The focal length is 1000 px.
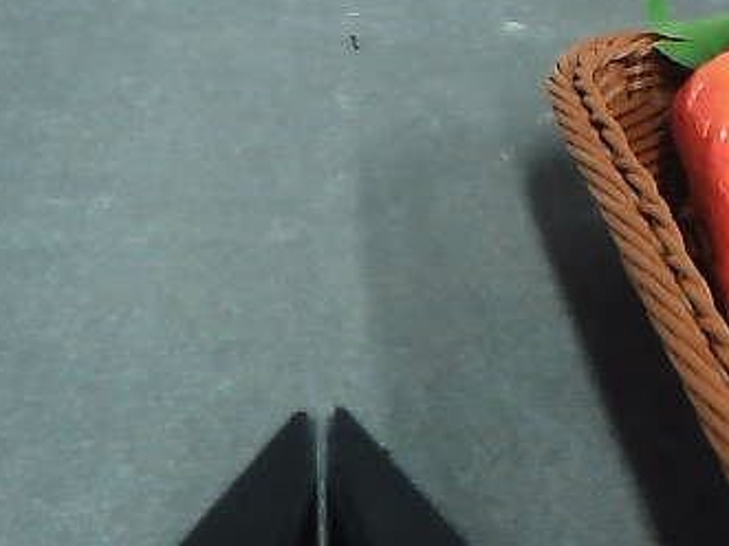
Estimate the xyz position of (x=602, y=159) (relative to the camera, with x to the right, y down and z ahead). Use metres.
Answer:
(0.064, -0.031, 0.272)

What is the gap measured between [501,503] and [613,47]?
15.3 cm

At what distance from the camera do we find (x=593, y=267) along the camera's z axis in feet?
1.11

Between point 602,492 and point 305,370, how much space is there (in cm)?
9.1

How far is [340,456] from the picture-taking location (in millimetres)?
115

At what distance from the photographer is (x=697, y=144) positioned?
0.30m

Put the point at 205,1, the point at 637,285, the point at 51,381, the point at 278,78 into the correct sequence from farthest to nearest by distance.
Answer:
the point at 205,1, the point at 278,78, the point at 51,381, the point at 637,285

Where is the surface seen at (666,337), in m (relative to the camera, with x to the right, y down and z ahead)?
(0.066, 0.014, 0.225)

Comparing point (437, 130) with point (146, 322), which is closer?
point (146, 322)

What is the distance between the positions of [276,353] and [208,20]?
0.809 feet

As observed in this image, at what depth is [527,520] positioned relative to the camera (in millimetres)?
260

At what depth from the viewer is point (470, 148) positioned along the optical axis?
399mm

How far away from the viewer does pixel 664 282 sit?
0.23m

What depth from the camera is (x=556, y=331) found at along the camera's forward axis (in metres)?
0.32

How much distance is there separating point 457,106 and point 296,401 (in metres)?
0.18

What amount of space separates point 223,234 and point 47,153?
0.310 feet

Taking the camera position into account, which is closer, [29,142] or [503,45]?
[29,142]

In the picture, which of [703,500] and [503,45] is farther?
[503,45]

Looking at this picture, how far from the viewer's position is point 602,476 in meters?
0.27

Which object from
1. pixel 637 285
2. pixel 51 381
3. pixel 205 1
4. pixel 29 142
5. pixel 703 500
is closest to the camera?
pixel 637 285

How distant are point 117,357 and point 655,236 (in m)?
0.16

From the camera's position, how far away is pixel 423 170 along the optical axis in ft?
1.27

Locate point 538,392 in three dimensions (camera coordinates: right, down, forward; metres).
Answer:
(0.050, 0.034, 0.294)
